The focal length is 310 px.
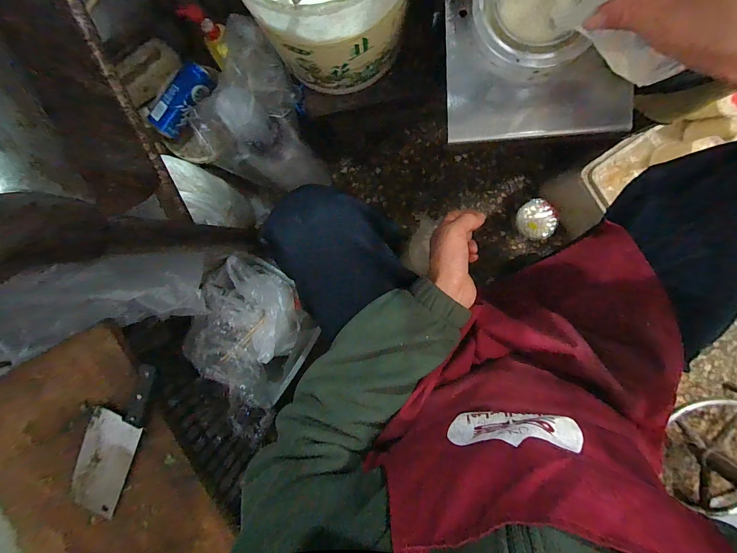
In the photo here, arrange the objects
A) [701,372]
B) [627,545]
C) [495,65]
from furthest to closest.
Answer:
[701,372] > [495,65] > [627,545]

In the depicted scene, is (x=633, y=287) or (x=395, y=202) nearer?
(x=633, y=287)

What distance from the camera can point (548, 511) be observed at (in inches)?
7.96

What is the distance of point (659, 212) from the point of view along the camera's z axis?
40.0 cm

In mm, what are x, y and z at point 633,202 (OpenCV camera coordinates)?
(364, -102, 424)

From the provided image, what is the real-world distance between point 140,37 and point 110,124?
0.557 m

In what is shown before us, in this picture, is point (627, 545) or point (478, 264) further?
point (478, 264)

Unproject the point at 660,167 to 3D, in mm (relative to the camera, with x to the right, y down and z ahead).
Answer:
(373, -140, 396)

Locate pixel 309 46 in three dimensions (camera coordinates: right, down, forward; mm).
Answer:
(-63, -245, 329)

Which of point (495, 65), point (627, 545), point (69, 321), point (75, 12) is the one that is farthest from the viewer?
point (69, 321)

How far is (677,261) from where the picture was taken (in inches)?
15.44

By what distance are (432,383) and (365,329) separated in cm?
12.4

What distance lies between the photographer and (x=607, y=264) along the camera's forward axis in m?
0.422

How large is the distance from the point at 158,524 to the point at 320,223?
1.914 ft

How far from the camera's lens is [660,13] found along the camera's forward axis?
22.2 centimetres

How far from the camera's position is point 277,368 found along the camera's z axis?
60.5 centimetres

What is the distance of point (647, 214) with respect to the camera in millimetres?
411

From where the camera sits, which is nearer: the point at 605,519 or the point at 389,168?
the point at 605,519

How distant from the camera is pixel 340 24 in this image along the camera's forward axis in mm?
303

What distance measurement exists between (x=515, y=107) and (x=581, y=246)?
247 mm

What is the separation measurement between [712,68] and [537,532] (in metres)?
0.332

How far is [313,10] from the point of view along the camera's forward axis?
27.2 cm

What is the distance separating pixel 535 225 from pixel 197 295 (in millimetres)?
737
